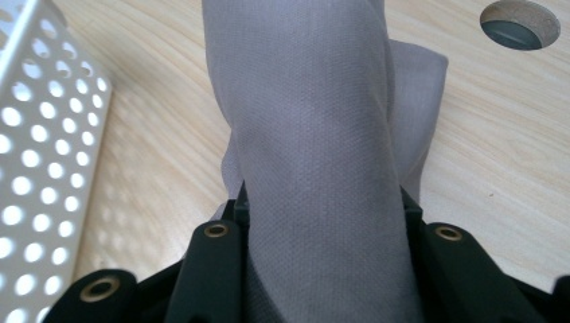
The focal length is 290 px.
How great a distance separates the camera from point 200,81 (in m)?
0.210

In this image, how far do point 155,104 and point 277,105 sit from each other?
0.541ft

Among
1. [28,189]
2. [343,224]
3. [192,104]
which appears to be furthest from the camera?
[192,104]

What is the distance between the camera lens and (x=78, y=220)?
0.544 feet

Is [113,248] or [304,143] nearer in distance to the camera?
[304,143]

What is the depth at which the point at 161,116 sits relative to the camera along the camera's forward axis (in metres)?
0.201

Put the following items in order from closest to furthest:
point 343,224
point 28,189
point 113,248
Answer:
point 343,224
point 28,189
point 113,248

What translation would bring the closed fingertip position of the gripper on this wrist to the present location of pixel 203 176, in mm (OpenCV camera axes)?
(-58, 3, 67)

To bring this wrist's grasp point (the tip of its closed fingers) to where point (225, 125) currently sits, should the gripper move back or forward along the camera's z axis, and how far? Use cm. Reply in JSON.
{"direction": "forward", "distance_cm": 8.0}

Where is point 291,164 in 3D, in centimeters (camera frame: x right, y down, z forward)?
(0.1, 0.1, 6.5)

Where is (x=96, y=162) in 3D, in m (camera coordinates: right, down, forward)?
(-0.120, 0.001, 0.185)

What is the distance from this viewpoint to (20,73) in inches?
5.30

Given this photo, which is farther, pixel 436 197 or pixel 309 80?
pixel 436 197

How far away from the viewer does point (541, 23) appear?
0.212 m

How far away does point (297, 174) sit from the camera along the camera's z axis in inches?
2.51

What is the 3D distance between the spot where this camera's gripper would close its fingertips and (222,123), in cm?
10.1

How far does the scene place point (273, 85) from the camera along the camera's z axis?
0.237 feet

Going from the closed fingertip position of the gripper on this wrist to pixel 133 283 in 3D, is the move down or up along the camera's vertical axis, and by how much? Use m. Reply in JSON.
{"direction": "down", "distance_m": 0.019}

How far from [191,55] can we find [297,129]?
0.186 metres

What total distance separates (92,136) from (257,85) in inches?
6.24

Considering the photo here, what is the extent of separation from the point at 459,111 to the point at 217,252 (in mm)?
176

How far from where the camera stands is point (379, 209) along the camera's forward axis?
2.50 inches

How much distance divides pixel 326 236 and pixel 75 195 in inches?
6.51

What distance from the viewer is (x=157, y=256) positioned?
0.162m

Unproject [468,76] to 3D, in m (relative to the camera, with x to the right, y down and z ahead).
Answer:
(0.120, -0.056, 0.190)

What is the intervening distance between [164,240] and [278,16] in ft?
0.453

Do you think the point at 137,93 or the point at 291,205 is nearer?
the point at 291,205
